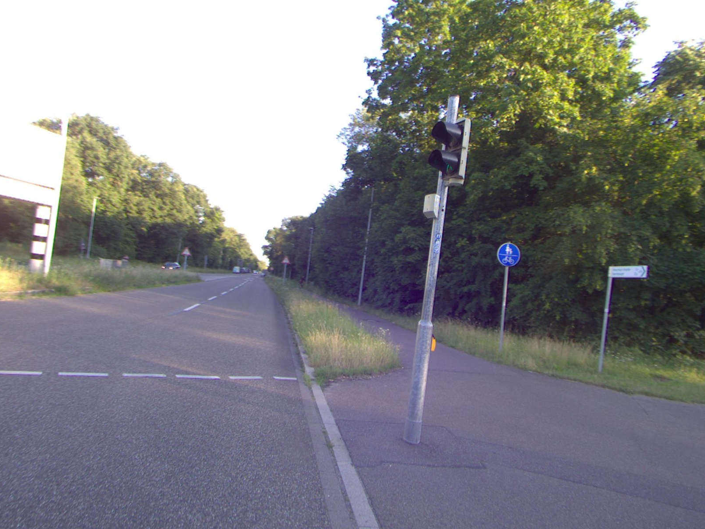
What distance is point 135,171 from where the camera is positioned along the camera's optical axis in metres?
77.3

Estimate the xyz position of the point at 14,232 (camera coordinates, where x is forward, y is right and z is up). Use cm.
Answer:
(4910, -3918, 357)

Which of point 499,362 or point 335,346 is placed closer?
point 335,346

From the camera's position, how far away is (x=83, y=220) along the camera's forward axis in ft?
178

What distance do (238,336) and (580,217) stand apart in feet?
35.5

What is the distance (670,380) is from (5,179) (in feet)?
63.9

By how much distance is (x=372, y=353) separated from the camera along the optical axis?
819 centimetres

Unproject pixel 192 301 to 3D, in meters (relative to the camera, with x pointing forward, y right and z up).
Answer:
(17.70, -6.61, -1.48)

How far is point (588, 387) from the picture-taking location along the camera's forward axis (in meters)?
9.00

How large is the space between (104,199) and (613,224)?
68998mm

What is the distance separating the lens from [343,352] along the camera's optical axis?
26.9 ft

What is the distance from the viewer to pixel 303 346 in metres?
8.64

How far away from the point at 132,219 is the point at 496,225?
6706 cm

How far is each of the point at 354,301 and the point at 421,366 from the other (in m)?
24.9

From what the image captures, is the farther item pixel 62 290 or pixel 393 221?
pixel 393 221

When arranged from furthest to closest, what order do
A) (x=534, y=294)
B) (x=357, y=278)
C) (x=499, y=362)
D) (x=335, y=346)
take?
(x=357, y=278) > (x=534, y=294) > (x=499, y=362) > (x=335, y=346)

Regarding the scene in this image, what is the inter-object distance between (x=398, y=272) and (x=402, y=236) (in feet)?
6.01

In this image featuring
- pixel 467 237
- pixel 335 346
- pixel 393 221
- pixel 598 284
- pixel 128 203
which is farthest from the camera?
pixel 128 203

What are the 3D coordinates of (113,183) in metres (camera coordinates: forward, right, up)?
(76.93, -42.99, 14.03)

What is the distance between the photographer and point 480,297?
18.8m

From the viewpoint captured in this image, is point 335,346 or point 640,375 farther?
point 640,375

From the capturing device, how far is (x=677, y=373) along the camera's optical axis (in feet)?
41.8

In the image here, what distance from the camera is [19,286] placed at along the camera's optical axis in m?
11.0
